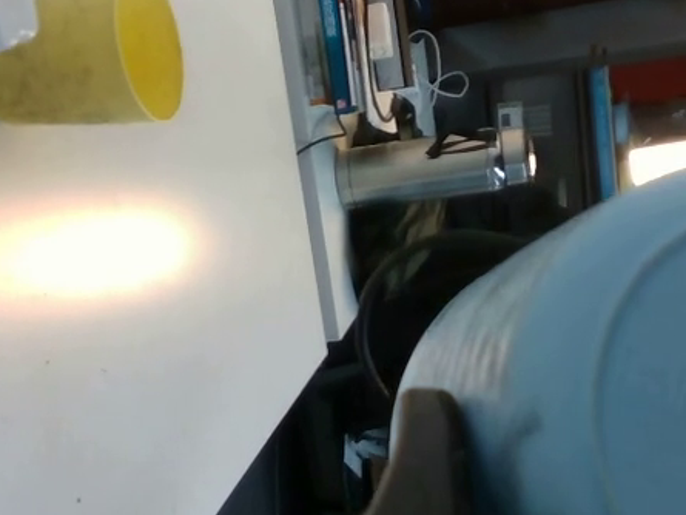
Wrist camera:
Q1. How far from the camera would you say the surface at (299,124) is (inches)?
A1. 42.8 inches

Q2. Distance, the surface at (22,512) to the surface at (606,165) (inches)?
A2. 104.3 inches

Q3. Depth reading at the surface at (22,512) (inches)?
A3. 18.0 inches

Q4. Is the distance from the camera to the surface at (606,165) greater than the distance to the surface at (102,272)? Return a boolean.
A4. true

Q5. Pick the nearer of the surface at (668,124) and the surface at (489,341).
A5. the surface at (489,341)

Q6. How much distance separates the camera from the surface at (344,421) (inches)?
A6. 99.3 inches

